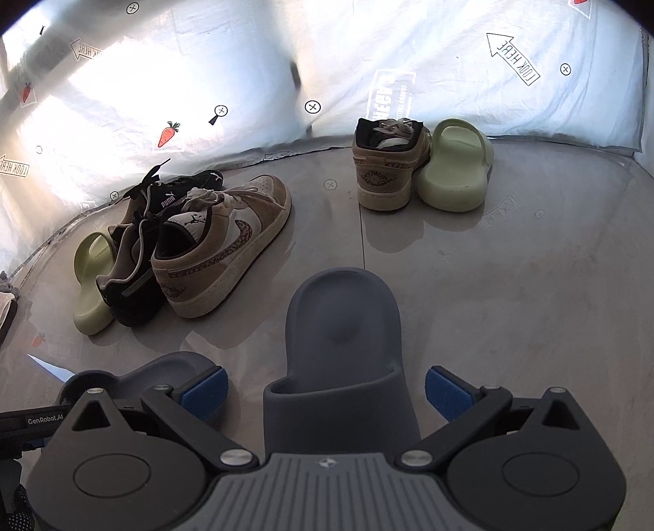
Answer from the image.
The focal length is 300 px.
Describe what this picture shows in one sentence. A gripper is positioned above a smooth floor with sneakers and slip-on sandals scattered in front of a printed, shiny sheet.
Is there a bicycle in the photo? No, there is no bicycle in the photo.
Which one's nearer, the grey floor near (511, 306) or the spot at (105, 129)? Format: JSON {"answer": "grey floor near (511, 306)"}
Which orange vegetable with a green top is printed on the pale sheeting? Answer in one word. Carrot
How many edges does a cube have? A cube has 12 edges.
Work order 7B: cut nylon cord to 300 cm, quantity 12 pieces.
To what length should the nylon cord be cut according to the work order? The nylon cord should be cut to 300 cm.
how far past the spot at (380, 283) is the green slide near (453, 167), depth-wise
Measure in meters. Format: JSON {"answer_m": 0.115}
